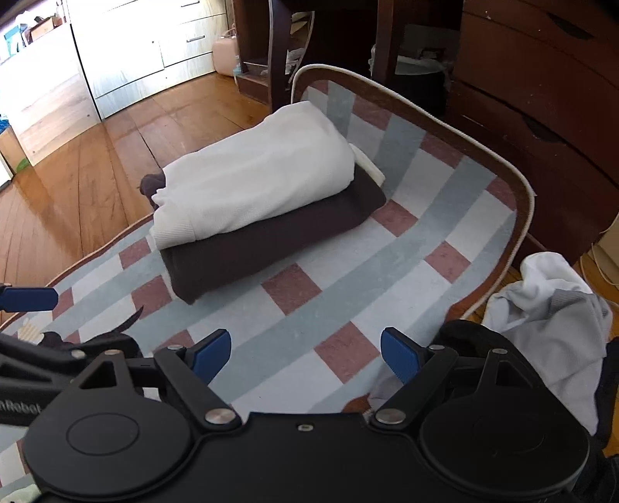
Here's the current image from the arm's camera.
Does pixel 368,455 or the folded dark brown garment seen at 270,236 sit farther from the camera?
The folded dark brown garment seen at 270,236
Report the depth value at pixel 69,243. Round it.
20 inches
How much distance separates the camera from the folded white garment seen at 255,181? Round it.
14 inches
Need depth of pixel 368,307 from the camera. Round it.
15 inches
Tell me the distance from the camera to the checked rug seen at 332,279. Round it.
16 inches
Which one is less deep in the scene, pixel 262,373 or pixel 95,293?
Pixel 262,373
